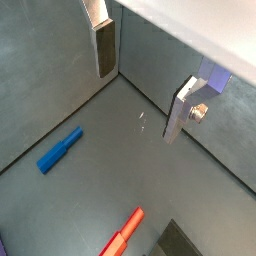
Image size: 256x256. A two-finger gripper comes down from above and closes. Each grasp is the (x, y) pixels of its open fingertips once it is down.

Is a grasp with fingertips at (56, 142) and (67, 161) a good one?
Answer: Yes

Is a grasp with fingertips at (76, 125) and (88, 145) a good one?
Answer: No

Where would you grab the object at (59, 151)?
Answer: [[56, 141], [66, 164]]

